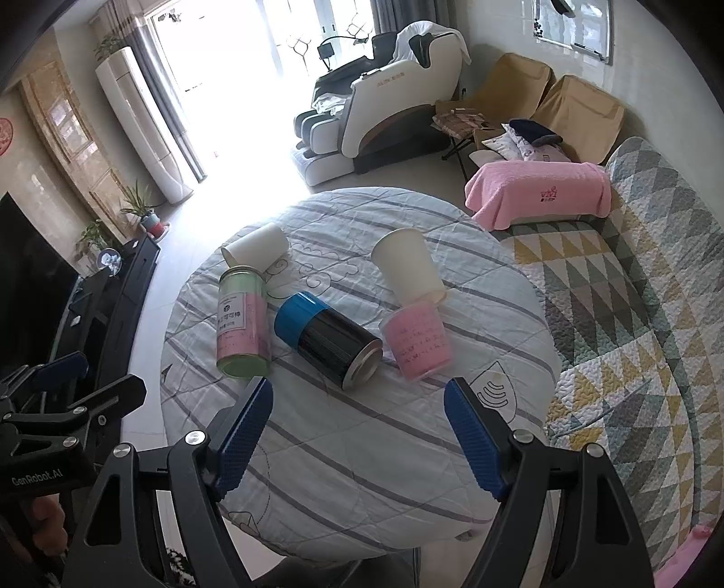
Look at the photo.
true distance the point at (431, 204) to the point at (286, 221):
0.25m.
true distance the point at (311, 392) to the point at (448, 236):
0.29m.
true distance the point at (581, 359) to the point at (537, 414):
0.52m.
